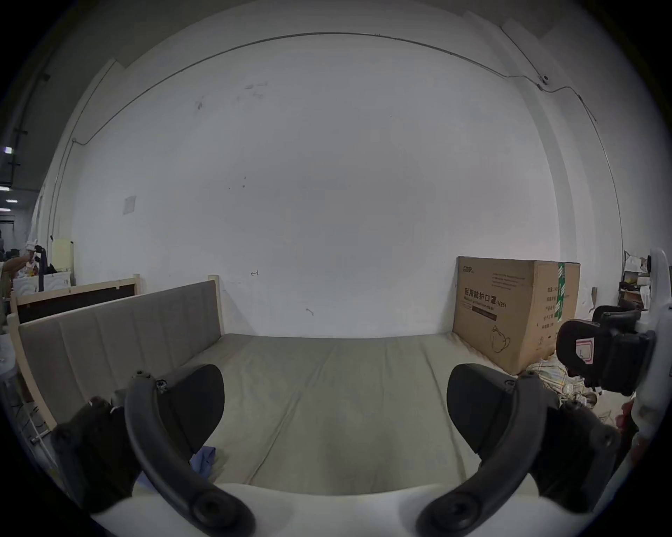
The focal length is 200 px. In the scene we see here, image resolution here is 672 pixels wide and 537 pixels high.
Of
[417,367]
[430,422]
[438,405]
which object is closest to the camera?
[430,422]

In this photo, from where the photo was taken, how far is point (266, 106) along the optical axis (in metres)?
1.041

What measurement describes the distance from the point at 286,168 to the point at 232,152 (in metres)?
0.430

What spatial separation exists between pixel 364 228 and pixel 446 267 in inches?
22.31

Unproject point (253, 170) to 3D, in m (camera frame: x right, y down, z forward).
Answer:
(-0.520, -0.624, 1.078)

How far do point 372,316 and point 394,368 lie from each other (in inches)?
15.66

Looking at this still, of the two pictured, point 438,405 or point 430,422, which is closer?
point 430,422

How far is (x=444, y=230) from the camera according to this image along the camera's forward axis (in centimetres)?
108.9

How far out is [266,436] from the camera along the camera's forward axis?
393 millimetres

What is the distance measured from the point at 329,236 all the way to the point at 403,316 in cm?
64.2

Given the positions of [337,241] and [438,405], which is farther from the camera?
[337,241]

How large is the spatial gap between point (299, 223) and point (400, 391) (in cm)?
96.7

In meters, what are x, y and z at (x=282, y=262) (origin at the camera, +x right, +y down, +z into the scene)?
(-0.309, -0.041, 1.117)

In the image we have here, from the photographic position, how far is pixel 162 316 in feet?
2.000

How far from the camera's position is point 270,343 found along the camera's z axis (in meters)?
1.029

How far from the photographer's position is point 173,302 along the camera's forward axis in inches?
27.11

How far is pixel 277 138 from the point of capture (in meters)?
1.061

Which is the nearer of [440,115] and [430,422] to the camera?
[430,422]

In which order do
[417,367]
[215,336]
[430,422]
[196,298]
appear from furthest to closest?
[215,336] > [196,298] > [417,367] > [430,422]

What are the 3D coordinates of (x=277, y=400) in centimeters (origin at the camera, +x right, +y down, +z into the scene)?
(-19.8, 44.6, 56.1)

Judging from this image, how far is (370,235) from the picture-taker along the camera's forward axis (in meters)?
1.100

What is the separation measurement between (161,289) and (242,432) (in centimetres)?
135.3

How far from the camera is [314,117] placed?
1.047m
